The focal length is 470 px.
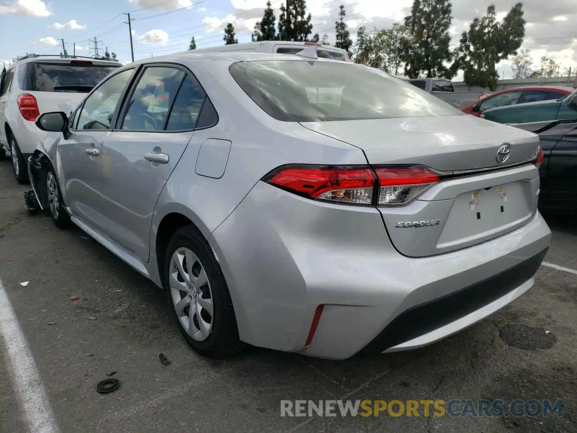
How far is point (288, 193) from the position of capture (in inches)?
74.6

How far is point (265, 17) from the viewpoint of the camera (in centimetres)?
3922

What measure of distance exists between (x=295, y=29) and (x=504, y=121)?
3448 cm

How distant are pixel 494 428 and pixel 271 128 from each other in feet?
5.33

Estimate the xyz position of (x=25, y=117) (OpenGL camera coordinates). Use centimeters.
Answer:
(-378, 142, -675)

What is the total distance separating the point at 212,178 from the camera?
221 centimetres

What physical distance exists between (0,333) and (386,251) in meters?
2.47

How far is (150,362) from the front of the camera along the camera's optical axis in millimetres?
2566

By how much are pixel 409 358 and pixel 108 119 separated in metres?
2.63

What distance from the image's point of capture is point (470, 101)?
1777cm

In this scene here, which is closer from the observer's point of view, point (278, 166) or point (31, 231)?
point (278, 166)

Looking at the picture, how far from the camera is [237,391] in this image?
7.61ft

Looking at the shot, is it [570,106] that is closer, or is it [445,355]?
[445,355]

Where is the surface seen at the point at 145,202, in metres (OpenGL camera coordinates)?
(-0.83, 0.08, -2.74)

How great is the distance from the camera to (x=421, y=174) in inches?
74.2

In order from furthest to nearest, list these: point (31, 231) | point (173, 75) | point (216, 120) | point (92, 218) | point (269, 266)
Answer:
point (31, 231), point (92, 218), point (173, 75), point (216, 120), point (269, 266)

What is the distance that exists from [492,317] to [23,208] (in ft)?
18.4

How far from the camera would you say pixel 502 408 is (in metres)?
2.16

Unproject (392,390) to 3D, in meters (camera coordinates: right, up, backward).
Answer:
(0.51, -0.86, -2.32)

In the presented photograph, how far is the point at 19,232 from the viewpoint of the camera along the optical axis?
16.4ft

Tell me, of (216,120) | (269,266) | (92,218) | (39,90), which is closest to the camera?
(269,266)

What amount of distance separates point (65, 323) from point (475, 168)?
8.48ft

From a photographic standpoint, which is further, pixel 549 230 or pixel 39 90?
pixel 39 90
